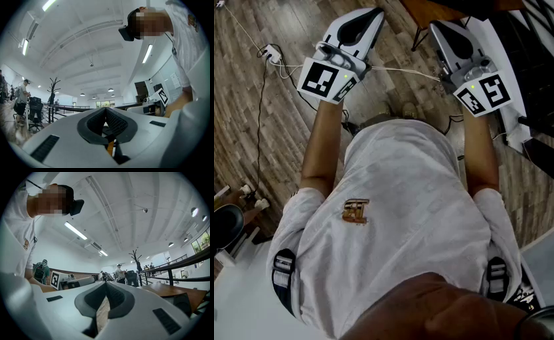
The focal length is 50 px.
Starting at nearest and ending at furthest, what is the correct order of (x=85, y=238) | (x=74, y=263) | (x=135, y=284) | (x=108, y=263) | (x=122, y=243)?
1. (x=135, y=284)
2. (x=85, y=238)
3. (x=74, y=263)
4. (x=122, y=243)
5. (x=108, y=263)

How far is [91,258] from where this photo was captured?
498.5 centimetres

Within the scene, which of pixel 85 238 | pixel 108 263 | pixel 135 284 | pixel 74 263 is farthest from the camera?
pixel 108 263

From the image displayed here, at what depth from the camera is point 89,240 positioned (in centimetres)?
330.8

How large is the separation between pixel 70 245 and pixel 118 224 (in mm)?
3708

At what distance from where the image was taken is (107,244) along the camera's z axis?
14.076 ft

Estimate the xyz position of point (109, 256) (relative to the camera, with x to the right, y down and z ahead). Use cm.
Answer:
(51.1, 6.8, 574.9)

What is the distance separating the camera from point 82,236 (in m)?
2.432

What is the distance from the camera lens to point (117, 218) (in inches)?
91.52

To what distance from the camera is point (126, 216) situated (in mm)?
2187

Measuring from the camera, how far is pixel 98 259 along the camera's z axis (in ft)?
19.518

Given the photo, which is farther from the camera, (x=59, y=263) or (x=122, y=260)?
(x=122, y=260)

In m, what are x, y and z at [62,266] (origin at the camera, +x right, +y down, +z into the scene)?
(-2.691, 0.680, 2.518)

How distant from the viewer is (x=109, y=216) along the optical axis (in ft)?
6.661

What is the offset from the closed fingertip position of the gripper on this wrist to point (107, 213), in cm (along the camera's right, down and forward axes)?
(8.9, -208.0, 180.1)

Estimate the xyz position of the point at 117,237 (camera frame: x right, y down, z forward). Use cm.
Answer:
(89.4, -137.5, 342.1)

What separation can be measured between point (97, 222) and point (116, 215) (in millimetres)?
1042

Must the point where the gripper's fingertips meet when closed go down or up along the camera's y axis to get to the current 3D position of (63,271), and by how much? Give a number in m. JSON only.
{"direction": "down", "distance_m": 0.933}

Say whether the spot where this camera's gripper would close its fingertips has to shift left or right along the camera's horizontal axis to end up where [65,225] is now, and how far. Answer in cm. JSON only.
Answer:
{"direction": "left", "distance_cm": 175.1}

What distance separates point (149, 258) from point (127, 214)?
476.8 cm

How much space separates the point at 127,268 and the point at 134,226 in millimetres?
3960

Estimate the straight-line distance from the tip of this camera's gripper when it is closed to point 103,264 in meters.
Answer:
5.687

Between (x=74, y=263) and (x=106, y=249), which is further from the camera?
(x=106, y=249)

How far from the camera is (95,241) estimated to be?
3.092 m

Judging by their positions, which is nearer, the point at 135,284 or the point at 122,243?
the point at 135,284

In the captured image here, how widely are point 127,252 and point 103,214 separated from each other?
4.408 m

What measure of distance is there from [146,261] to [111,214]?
5339 millimetres
